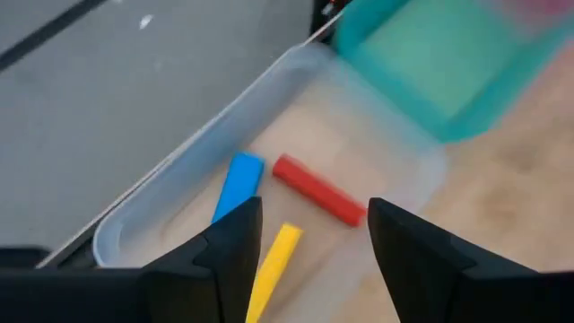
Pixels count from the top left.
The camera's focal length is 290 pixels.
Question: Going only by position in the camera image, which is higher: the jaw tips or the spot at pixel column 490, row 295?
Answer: the jaw tips

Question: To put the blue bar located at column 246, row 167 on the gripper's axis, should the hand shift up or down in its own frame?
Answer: down

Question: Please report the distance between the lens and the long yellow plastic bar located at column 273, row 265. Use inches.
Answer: 8.2 inches

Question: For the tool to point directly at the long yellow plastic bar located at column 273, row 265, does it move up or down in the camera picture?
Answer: down

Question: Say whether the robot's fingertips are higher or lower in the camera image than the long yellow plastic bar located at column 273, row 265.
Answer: higher

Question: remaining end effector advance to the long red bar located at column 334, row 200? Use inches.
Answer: 4.2 inches

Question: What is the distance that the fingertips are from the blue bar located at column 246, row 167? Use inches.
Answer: 4.8 inches

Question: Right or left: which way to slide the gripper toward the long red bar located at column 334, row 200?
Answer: right

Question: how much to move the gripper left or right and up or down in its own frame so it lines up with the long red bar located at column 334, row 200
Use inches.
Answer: right 1.0 inches and down 1.9 inches

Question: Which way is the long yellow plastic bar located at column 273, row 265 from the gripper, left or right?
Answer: left

